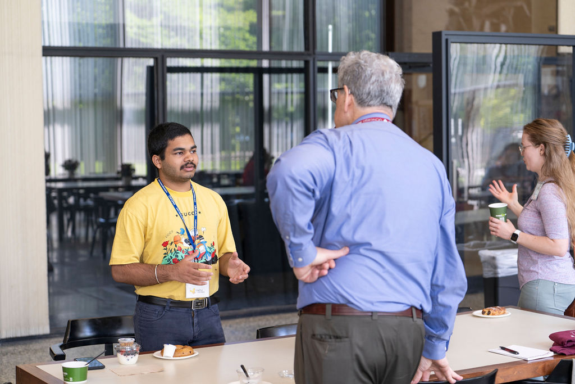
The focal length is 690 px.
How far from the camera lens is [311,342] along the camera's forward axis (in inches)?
79.5

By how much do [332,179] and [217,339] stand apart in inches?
64.6

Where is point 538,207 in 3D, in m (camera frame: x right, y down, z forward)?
(1.41, 0.09, 3.85)

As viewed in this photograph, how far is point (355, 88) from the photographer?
6.88 feet

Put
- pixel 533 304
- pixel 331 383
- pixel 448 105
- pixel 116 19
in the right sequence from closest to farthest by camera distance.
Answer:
1. pixel 331 383
2. pixel 533 304
3. pixel 448 105
4. pixel 116 19

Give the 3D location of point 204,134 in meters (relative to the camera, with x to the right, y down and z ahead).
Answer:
(-0.83, -0.58, 6.88)

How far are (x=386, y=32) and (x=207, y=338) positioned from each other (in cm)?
488

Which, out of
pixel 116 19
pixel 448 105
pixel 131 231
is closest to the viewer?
pixel 131 231

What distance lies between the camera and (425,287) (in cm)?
213

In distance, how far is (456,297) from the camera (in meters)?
2.24

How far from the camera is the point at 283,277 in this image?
712 centimetres

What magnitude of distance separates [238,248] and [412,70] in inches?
105

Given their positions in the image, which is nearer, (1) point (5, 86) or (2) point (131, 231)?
(2) point (131, 231)

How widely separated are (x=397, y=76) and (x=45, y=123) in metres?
5.05

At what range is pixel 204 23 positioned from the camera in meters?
6.66

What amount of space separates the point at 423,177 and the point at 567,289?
7.27 ft

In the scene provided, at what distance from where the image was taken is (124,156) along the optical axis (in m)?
6.76

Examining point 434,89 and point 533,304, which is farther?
point 434,89

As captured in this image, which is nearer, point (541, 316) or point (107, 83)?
point (541, 316)

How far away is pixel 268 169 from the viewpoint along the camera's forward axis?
277 inches

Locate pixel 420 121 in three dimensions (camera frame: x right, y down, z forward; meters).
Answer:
(1.47, -0.78, 7.57)

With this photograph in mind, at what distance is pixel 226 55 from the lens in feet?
21.8

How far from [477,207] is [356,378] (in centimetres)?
493
